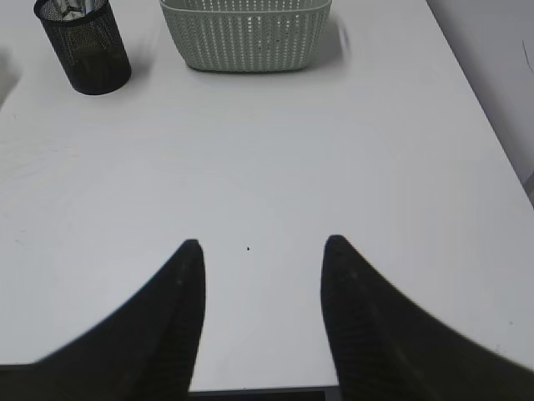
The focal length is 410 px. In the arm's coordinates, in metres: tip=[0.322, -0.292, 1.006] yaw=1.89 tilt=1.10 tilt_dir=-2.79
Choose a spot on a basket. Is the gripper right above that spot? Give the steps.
Basket: at (247, 33)
Going straight down, the gripper lands: below the image
Offset right in the image ~ -0.021 m
Offset up in the image ~ 0.380 m
Image right, in the arm's axes = (cos(yaw), sin(yaw)) = (cos(1.89), sin(1.89)) = (-0.314, 0.949)
Image up, in the arm's axes = (-sin(yaw), cos(yaw)) = (-0.949, -0.314)
Move = offset right * image right + offset up * image up = -0.021 * (-0.314, 0.949) + 0.380 * (-0.949, -0.314) = (-0.354, -0.139) m
Target = tip + move = (0.322, -0.292) + (-0.354, -0.139) = (-0.032, -0.431) m
Length of the move = sqrt((-0.354)**2 + (-0.139)**2) = 0.380 m
Lined up (within 0.02 m)? 0.380 >= 0.02, so no
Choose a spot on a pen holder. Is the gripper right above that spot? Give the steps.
Pen holder: at (83, 43)
Going straight down, the gripper lands: below the image
Offset right in the image ~ -0.205 m
Offset up in the image ~ 0.364 m
Image right, in the arm's axes = (cos(yaw), sin(yaw)) = (cos(1.89), sin(1.89)) = (-0.314, 0.949)
Image up, in the arm's axes = (-sin(yaw), cos(yaw)) = (-0.949, -0.314)
Move = offset right * image right + offset up * image up = -0.205 * (-0.314, 0.949) + 0.364 * (-0.949, -0.314) = (-0.281, -0.309) m
Target = tip + move = (0.322, -0.292) + (-0.281, -0.309) = (0.041, -0.601) m
Length of the move = sqrt((-0.281)**2 + (-0.309)**2) = 0.418 m
Lined up (within 0.02 m)? 0.418 >= 0.02, so no
